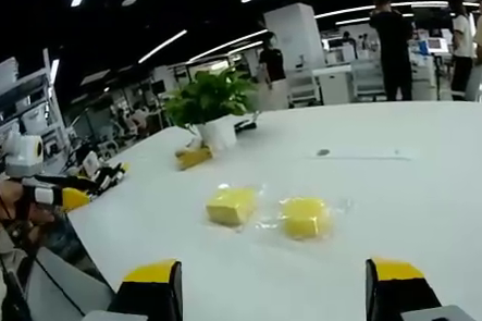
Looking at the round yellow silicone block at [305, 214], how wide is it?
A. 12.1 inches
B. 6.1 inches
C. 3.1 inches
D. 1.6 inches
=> C
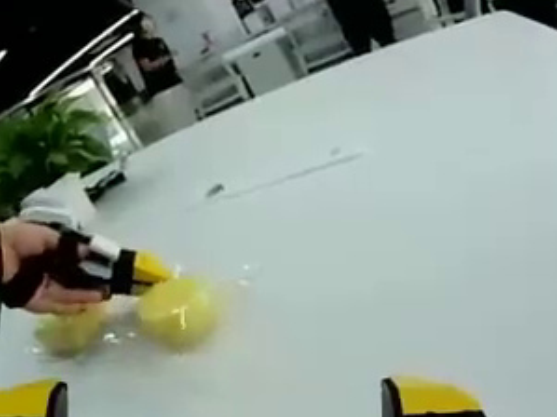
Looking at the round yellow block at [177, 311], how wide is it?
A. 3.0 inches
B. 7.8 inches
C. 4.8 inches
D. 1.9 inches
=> A
